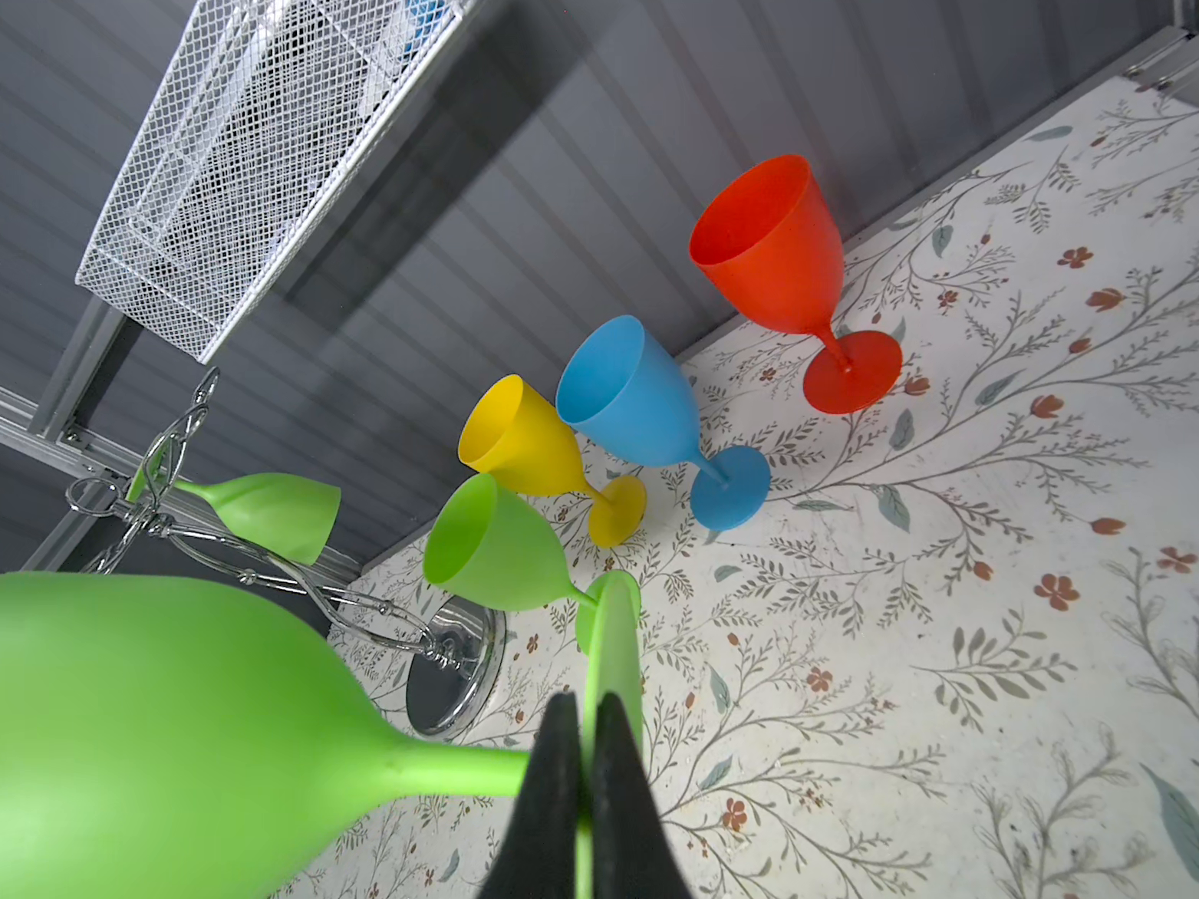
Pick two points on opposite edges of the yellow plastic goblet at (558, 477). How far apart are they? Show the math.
Real size ≈ 18.6 cm
Edge pixels: (476, 406), (628, 537)
Size in the image = √((628 − 476)² + (537 − 406)²) = 201 px
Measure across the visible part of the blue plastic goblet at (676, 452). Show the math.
Real size ≈ 18.5 cm
Edge pixels: (580, 347), (741, 523)
Size in the image = √((741 − 580)² + (523 − 347)²) = 239 px
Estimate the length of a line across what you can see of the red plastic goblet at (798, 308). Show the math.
Real size ≈ 18.4 cm
Edge pixels: (735, 181), (850, 412)
Size in the image = √((850 − 735)² + (412 − 181)²) = 258 px
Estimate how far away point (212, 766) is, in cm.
9.9
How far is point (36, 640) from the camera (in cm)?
10.6
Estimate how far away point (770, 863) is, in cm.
28.4
